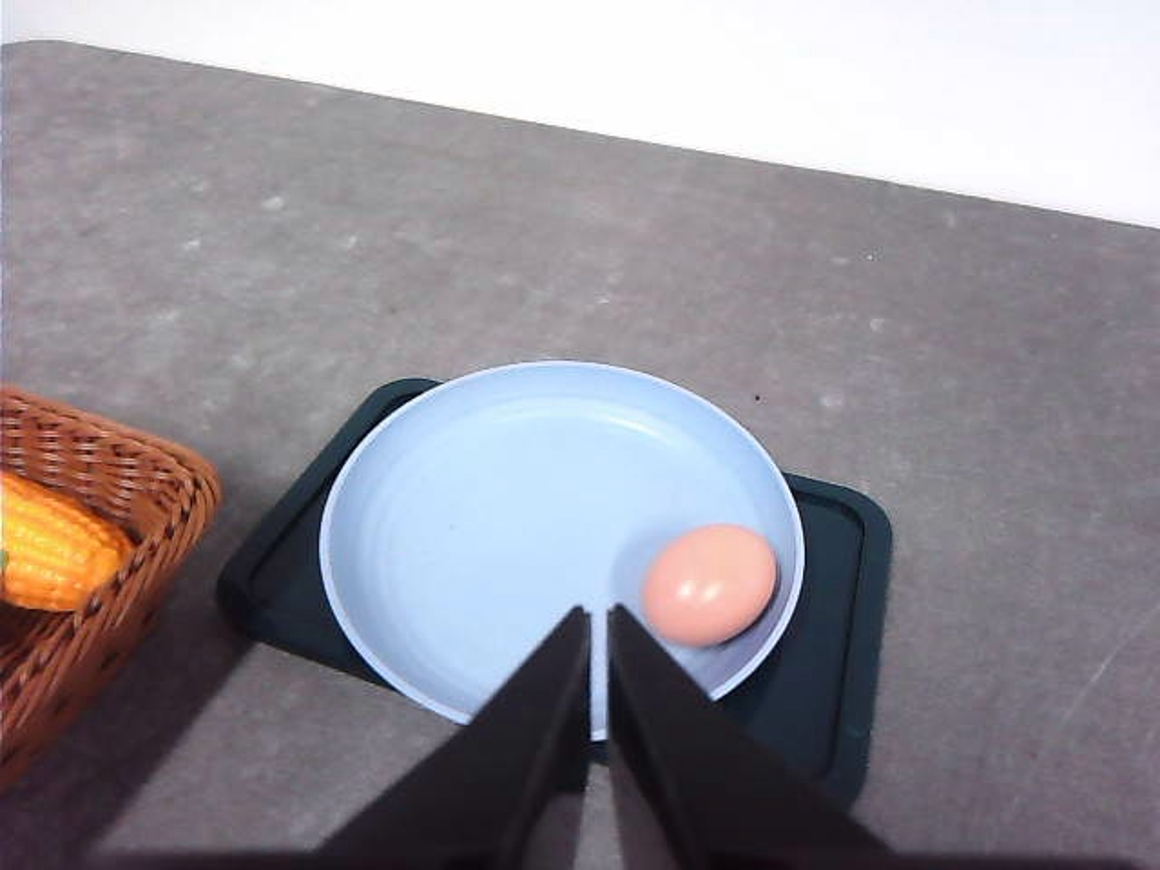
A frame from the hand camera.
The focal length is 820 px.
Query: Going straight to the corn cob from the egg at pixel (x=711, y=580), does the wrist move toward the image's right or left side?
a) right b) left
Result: b) left
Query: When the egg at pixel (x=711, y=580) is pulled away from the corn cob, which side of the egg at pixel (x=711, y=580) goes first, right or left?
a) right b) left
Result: a) right
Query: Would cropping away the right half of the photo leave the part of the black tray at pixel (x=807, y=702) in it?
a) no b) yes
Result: a) no
